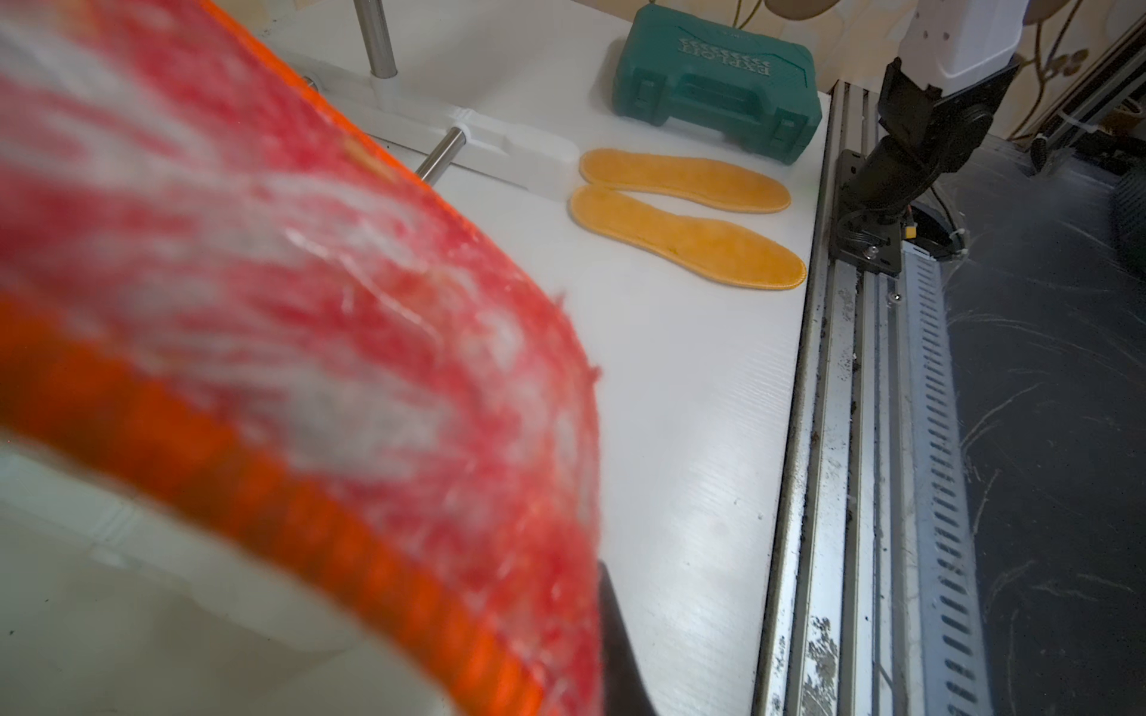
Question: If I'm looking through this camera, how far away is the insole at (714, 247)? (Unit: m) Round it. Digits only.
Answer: 0.39

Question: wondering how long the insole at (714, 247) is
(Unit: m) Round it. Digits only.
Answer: 0.24

